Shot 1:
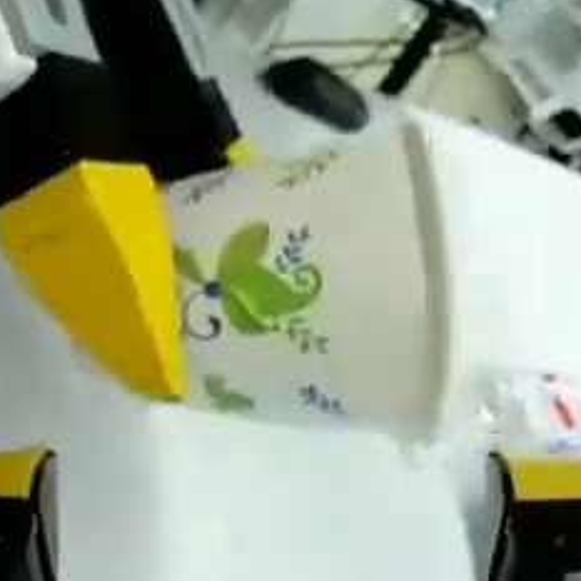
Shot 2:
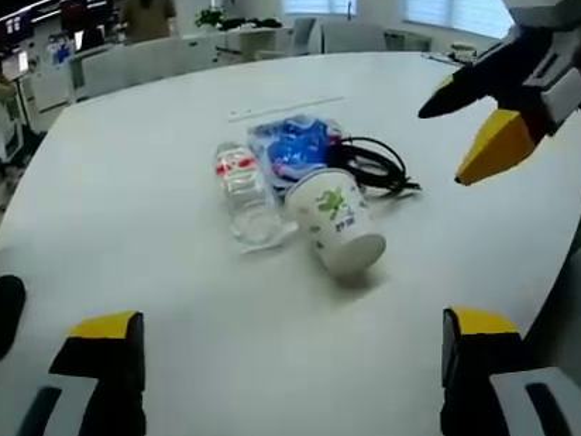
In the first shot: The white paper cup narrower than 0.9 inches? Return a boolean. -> false
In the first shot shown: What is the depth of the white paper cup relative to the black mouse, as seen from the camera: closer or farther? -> closer
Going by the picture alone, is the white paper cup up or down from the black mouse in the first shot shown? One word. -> down
